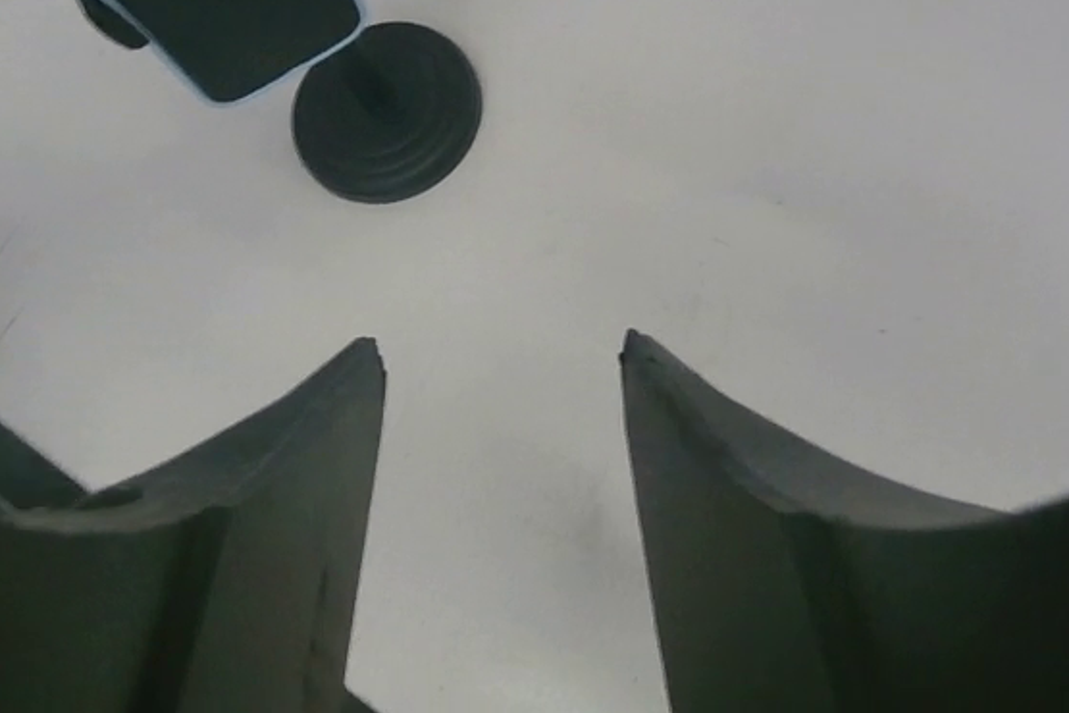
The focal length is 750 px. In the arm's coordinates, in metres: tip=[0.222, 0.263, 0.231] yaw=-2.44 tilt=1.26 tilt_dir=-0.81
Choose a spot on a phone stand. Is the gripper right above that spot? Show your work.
Phone stand: at (388, 110)
Spot straight below the gripper: (597, 468)
Error right in the picture: about -0.102 m
Error up in the picture: about 0.187 m
Picture right, in the arm's axes = (cos(yaw), sin(yaw)) = (cos(-2.44), sin(-2.44)) = (-0.764, -0.645)
Picture up, in the arm's axes = (-sin(yaw), cos(yaw)) = (0.645, -0.764)
Move = error right * picture right + error up * picture up = -0.102 * (-0.764, -0.645) + 0.187 * (0.645, -0.764) = (0.199, -0.077) m
Goal = tip + move = (0.222, 0.263) + (0.199, -0.077) = (0.421, 0.186) m
Distance to move = sqrt(0.199^2 + (-0.077)^2) = 0.213 m
Lined up (within 0.02 m)? 0.213 >= 0.02, so no
